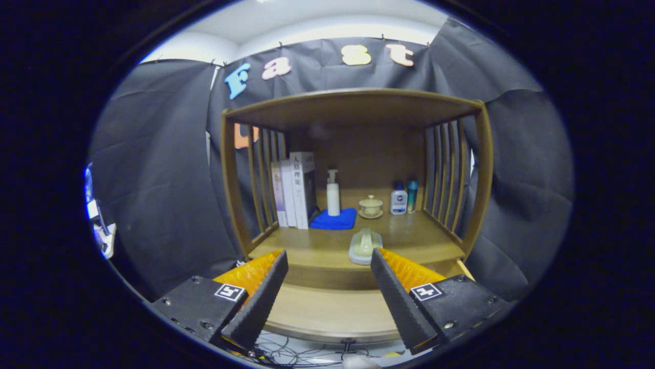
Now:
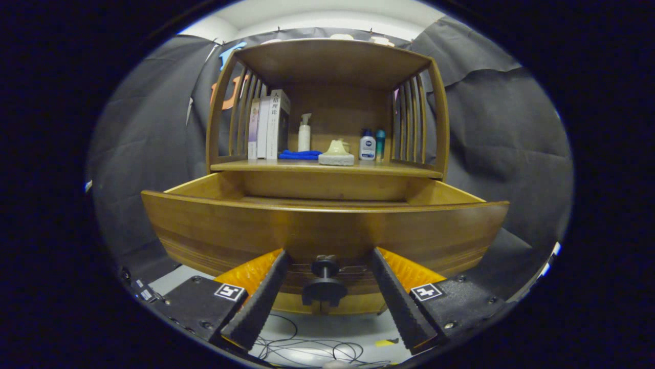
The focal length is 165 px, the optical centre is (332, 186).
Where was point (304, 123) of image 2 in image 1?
[331, 180]
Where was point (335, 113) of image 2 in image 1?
[364, 163]
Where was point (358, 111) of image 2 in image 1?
[389, 160]
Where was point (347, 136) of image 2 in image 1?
[377, 189]
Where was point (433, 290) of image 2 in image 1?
on the gripper
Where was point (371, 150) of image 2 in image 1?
[403, 205]
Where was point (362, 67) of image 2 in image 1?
[392, 114]
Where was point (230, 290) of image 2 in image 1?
on the gripper
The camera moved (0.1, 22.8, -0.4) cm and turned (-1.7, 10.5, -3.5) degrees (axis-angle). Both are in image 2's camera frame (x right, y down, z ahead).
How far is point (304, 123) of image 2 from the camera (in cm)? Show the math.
In image 1: (331, 180)
Lens distortion: too large to triangulate
Estimated depth ≈ 58.1 cm
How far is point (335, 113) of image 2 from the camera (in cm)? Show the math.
In image 1: (364, 163)
Lens distortion: too large to triangulate
Estimated depth ≈ 59.7 cm
